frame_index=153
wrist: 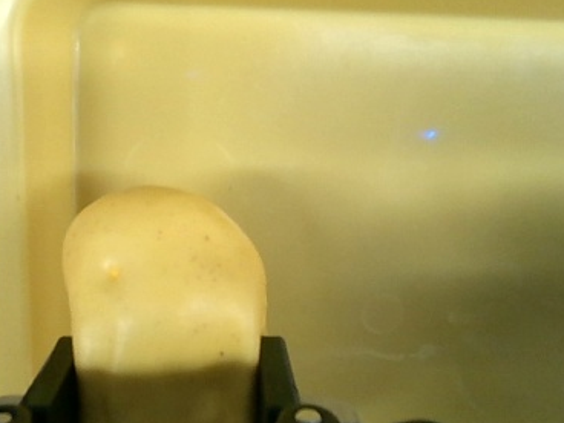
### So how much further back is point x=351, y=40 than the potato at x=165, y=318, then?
Around 7.9 centimetres, I think.

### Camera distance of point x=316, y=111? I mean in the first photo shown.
Depth: 21.7 centimetres.

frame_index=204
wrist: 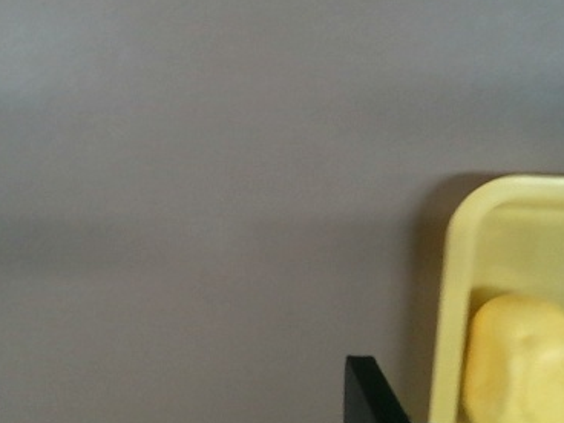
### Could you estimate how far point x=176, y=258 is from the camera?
That's 37.9 centimetres.

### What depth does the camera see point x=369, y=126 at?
36.3 centimetres or so.

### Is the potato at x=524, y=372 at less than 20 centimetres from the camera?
no

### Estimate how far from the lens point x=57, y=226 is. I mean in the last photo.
Close to 37.4 centimetres.

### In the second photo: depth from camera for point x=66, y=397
I'd say 40.0 centimetres.

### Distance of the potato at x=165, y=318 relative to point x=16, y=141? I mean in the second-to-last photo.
Roughly 9.5 centimetres in a straight line.

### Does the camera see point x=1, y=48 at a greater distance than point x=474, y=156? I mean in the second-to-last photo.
no

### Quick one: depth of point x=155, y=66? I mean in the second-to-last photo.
Close to 20.7 centimetres.

